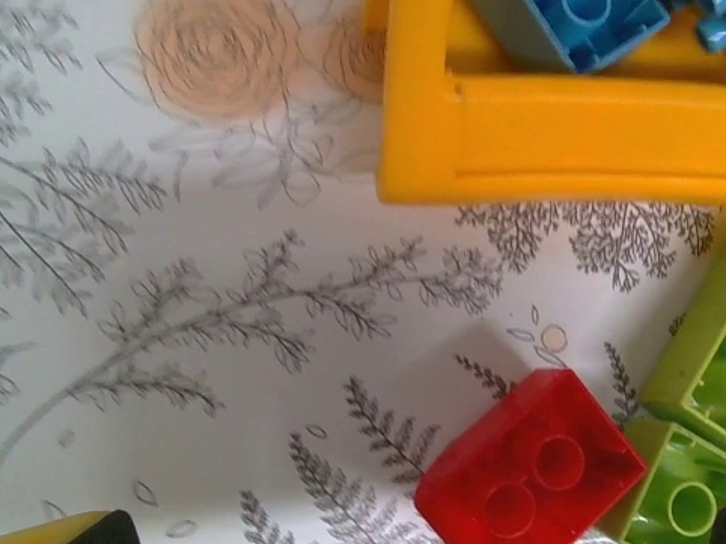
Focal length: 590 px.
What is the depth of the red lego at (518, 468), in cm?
13.4
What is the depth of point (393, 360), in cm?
15.2
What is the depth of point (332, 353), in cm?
15.0
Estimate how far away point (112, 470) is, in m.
0.138
